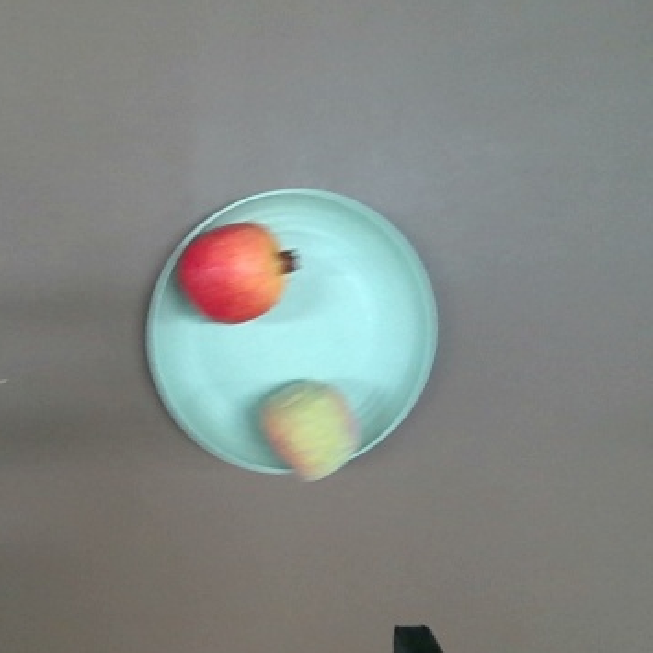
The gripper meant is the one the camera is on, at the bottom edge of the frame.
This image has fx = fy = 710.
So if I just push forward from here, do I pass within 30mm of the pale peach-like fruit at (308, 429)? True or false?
false
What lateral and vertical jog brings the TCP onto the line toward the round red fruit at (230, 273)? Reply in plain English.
Move 14mm right and 97mm up to align with the round red fruit at (230, 273).
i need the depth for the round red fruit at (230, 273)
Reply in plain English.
I'd say 522mm.
